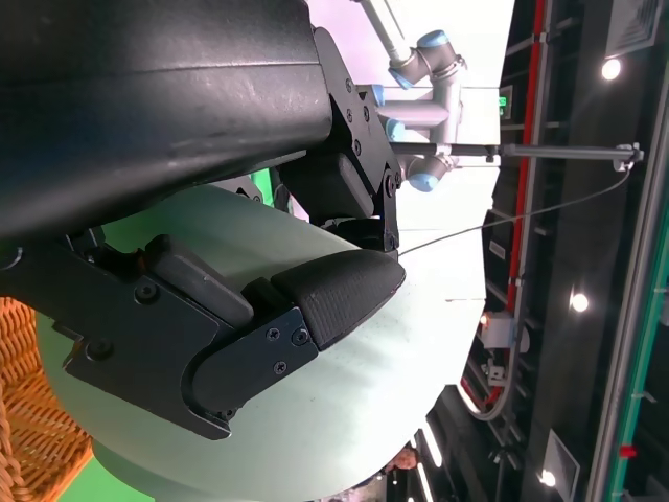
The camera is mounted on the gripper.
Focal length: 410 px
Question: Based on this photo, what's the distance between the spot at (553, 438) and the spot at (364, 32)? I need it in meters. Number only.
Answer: 3.74

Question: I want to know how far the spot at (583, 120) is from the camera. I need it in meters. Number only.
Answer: 3.32

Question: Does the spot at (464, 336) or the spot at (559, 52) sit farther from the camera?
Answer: spot at (559, 52)

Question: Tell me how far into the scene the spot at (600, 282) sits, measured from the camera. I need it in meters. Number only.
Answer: 3.34

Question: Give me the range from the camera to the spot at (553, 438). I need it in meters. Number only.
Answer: 3.66

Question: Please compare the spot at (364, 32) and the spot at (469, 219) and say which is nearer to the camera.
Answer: spot at (364, 32)

